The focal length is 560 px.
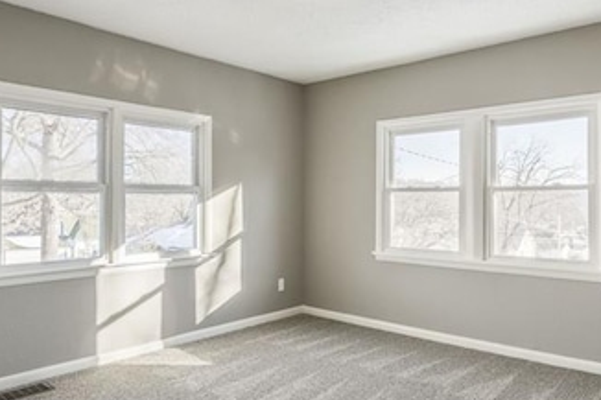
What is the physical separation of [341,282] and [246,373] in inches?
76.8

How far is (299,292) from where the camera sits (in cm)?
596

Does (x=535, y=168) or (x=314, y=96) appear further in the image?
(x=314, y=96)

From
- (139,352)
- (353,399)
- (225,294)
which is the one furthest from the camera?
(225,294)

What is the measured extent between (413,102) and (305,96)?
1314 millimetres

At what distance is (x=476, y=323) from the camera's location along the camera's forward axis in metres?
4.72

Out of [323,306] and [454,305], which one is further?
[323,306]

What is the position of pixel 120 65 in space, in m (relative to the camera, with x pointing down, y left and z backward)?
(-1.04, 1.40, -4.20)

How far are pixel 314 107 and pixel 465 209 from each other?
1.96 metres

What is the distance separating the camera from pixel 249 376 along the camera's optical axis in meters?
3.85

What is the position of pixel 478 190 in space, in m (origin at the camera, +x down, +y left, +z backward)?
(-0.07, -1.46, -4.74)

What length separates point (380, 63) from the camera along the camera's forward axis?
518 cm

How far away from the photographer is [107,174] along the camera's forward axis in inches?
162

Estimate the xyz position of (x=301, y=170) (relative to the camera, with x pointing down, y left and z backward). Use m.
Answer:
(-0.31, 0.01, -5.97)

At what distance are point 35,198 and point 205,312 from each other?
1.85 metres

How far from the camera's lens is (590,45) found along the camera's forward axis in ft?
13.7

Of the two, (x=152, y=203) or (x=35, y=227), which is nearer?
(x=35, y=227)

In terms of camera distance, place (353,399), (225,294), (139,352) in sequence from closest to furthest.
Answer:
(353,399), (139,352), (225,294)

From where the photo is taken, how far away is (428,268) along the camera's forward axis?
5017 millimetres

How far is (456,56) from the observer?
16.0 feet

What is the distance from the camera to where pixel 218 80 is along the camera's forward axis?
502 cm

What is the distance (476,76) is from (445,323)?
2110mm

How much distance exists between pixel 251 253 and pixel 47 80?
2481 millimetres
